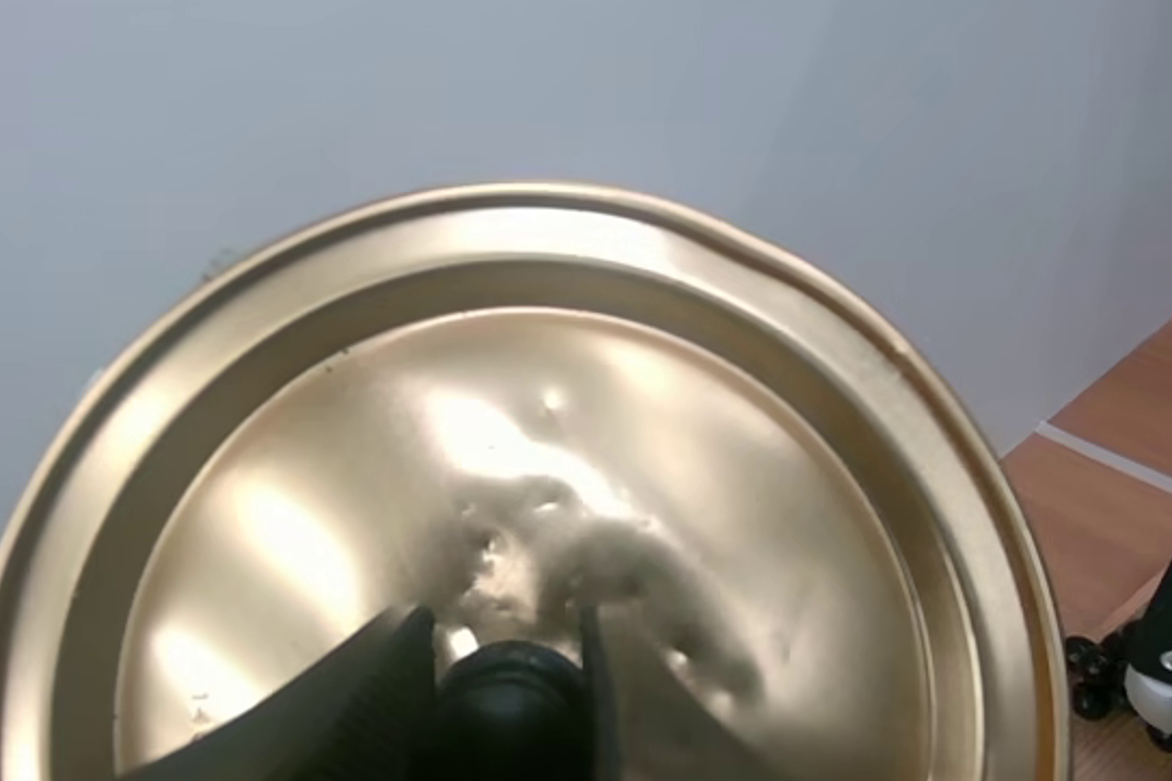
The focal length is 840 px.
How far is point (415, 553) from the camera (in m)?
0.141
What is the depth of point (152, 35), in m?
0.296
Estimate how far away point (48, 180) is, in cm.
29.9
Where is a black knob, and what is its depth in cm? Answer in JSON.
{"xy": [503, 758], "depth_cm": 10.7}
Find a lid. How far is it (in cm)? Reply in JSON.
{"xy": [480, 402], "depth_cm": 14.4}
